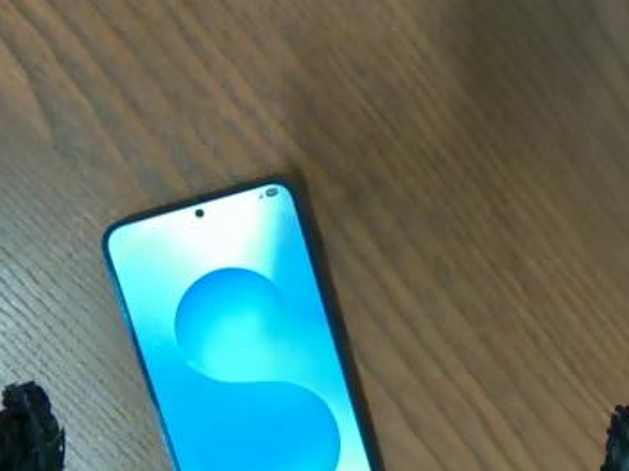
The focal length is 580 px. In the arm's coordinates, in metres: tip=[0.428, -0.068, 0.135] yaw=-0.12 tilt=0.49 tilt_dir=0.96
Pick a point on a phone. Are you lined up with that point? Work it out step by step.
Phone: at (226, 299)
Where the gripper would land: (244, 315)
Offset right in the picture ≈ -0.007 m
Offset up in the picture ≈ 0.006 m
Picture right, in the arm's axes = (cos(yaw), sin(yaw)) = (cos(-0.12), sin(-0.12)) = (0.993, -0.120)
Picture up, in the arm's axes = (-sin(yaw), cos(yaw)) = (0.120, 0.993)
Move = offset right * picture right + offset up * picture up = -0.007 * (0.993, -0.120) + 0.006 * (0.120, 0.993) = (-0.006, 0.007) m
New position = tip + move = (0.428, -0.068) + (-0.006, 0.007) = (0.422, -0.061) m
Distance to move = sqrt((-0.006)^2 + 0.007^2) = 0.009 m
Lined up (within 0.02 m)? 0.009 < 0.02, so yes
